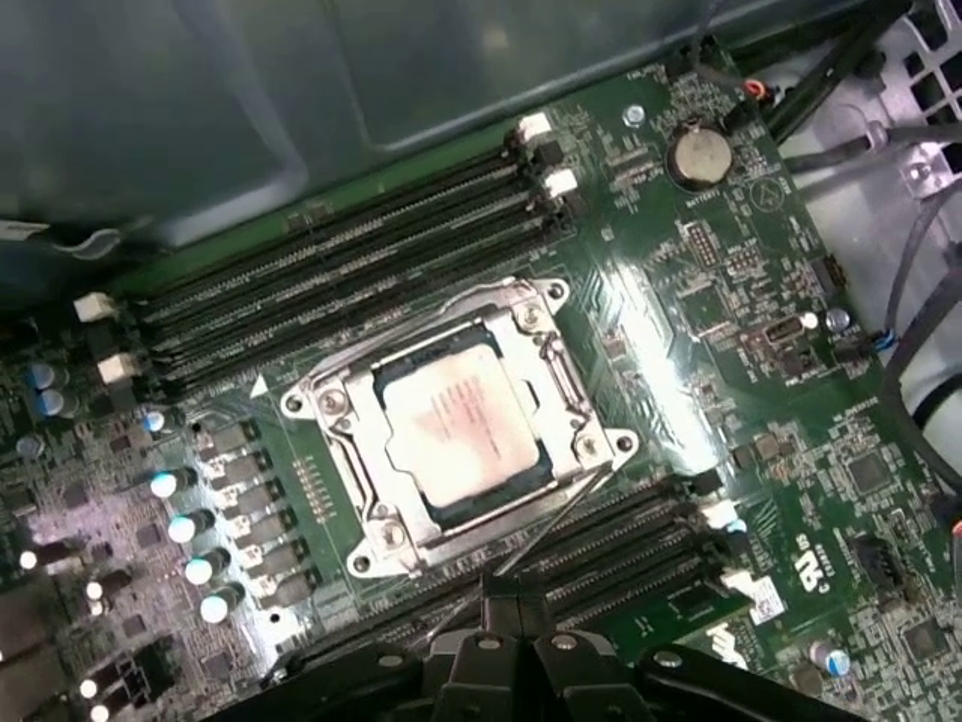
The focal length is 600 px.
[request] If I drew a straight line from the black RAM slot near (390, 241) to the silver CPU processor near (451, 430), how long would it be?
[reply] 6.6 centimeters
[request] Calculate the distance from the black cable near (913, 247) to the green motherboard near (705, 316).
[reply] 6.1 centimeters
